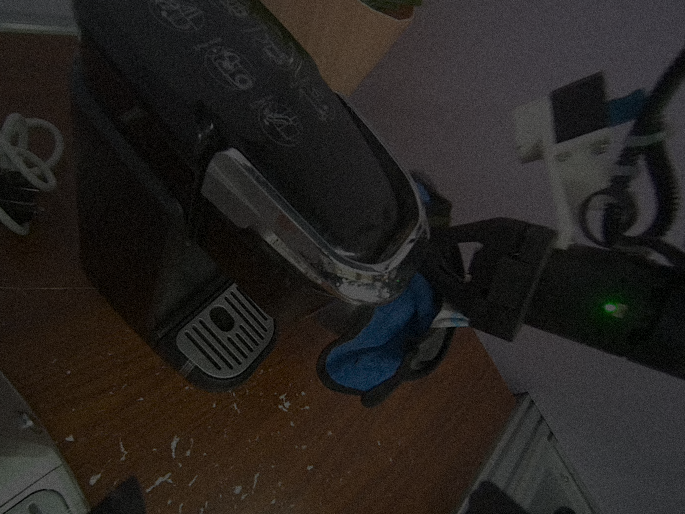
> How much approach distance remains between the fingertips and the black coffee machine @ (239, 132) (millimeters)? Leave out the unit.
96
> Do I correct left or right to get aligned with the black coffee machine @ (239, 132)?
left
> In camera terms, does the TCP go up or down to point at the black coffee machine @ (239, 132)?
up
